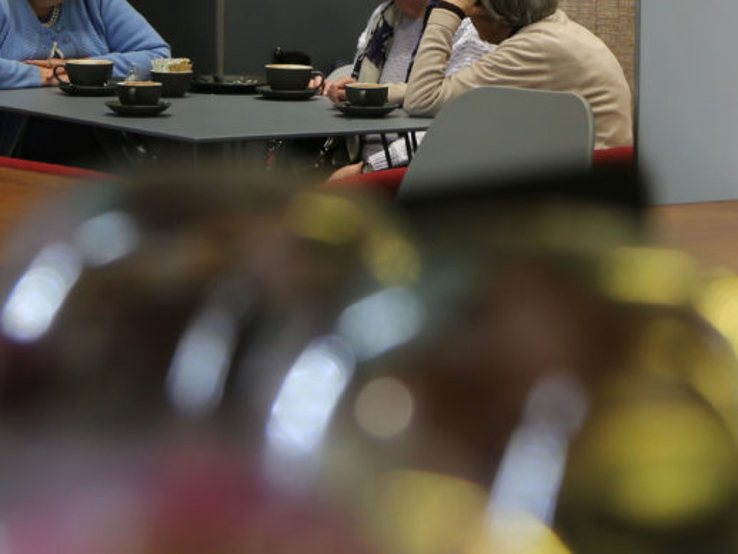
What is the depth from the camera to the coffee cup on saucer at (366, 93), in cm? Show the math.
Edges: (344, 96), (388, 95)
Real span parallel to the image plane ~ 11.4 cm
Span in the image = sqrt((388 - 344)**2 + (96 - 95)**2) = 44 px
Focal length ~ 3180 px
Distance from the camera = focal length * real span / span in the image = 3180 * 11.4 / 44 = 823.9 cm
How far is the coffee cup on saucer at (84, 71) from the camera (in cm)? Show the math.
Edges: (62, 68), (113, 69)
Real span parallel to the image plane ~ 14.3 cm
Span in the image = sqrt((113 - 62)**2 + (69 - 68)**2) = 51 px
Distance from the camera = focal length * real span / span in the image = 3180 * 14.3 / 51 = 891.6 cm
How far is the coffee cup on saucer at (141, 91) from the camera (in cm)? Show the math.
Edges: (115, 94), (162, 92)
Real span parallel to the image plane ~ 12.0 cm
Span in the image = sqrt((162 - 115)**2 + (94 - 92)**2) = 47 px
Distance from the camera = focal length * real span / span in the image = 3180 * 12.0 / 47 = 811.9 cm
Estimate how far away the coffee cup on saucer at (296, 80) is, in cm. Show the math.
Edges: (265, 78), (321, 78)
Real span parallel to the image plane ~ 16.0 cm
Span in the image = 321 - 265 = 56 px
Distance from the camera = focal length * real span / span in the image = 3180 * 16.0 / 56 = 908.6 cm
